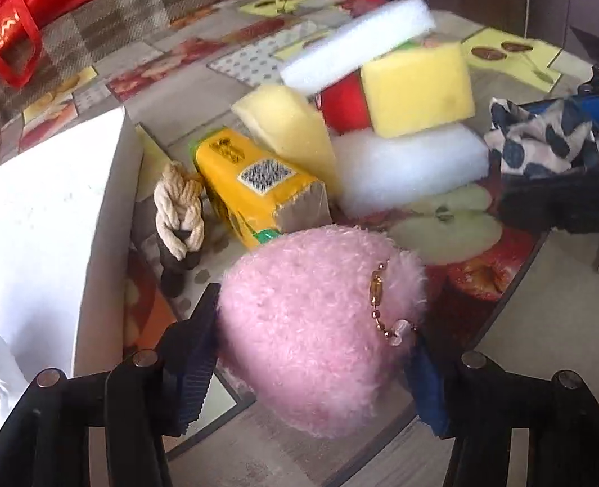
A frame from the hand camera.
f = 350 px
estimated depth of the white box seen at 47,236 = 0.212 m
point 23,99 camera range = 0.517 m
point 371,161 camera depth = 0.165 m
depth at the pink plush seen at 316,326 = 0.081 m
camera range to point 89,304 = 0.130 m
